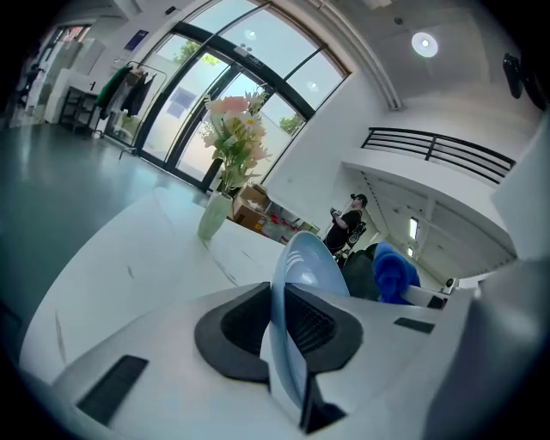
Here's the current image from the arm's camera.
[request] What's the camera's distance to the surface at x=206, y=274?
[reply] 0.24 meters
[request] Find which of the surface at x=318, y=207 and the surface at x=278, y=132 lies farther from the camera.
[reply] the surface at x=318, y=207
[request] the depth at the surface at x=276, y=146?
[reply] 2.47 meters
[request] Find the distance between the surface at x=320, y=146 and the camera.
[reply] 2.44 meters
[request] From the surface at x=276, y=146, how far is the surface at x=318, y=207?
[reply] 1.71 meters
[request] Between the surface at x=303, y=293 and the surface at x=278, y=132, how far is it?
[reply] 2.92 meters
